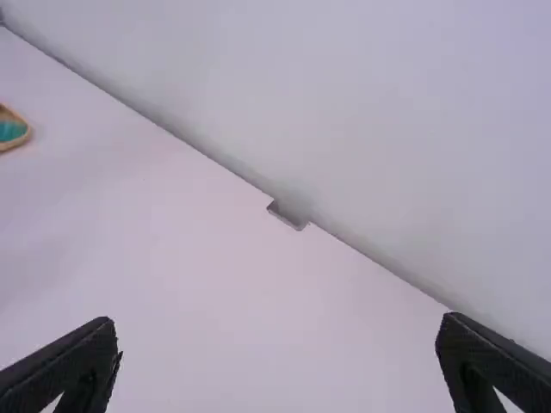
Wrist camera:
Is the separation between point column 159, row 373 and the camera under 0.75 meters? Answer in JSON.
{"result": true}
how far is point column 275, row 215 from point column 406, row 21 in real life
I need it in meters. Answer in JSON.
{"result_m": 0.300}
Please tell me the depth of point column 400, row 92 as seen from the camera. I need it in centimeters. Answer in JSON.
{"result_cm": 38.2}
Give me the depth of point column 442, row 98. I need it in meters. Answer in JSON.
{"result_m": 0.362}
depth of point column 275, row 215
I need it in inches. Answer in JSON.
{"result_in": 20.4}
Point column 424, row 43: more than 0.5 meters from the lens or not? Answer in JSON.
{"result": false}
